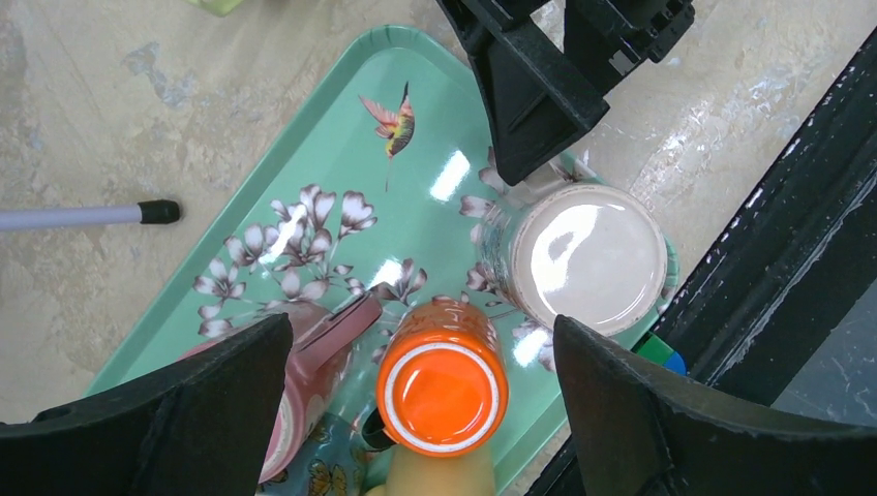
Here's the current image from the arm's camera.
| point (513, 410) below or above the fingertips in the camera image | Below |
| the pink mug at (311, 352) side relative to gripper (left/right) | Left |
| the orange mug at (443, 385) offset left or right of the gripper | Right 0.7 cm |
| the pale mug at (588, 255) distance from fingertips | 9.8 cm |
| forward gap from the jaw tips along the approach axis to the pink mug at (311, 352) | 5.1 cm |
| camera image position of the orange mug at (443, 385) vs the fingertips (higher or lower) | Lower |
